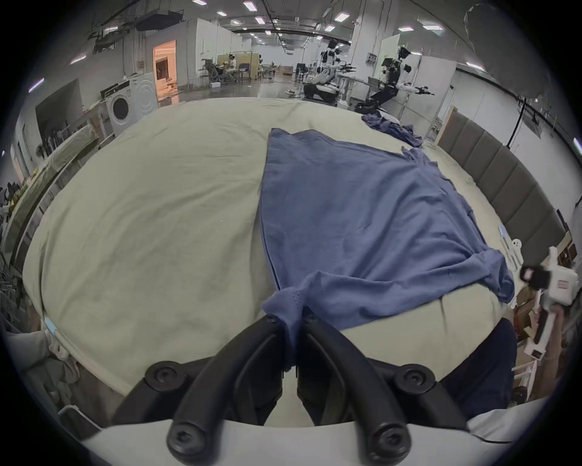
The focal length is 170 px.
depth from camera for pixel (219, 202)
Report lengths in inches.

10.7

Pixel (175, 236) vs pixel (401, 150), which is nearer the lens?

pixel (175, 236)

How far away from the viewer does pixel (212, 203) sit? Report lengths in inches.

10.6

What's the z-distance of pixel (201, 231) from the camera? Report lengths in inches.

9.3

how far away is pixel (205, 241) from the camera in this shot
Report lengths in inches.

8.8

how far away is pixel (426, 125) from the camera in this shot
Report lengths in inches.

77.8

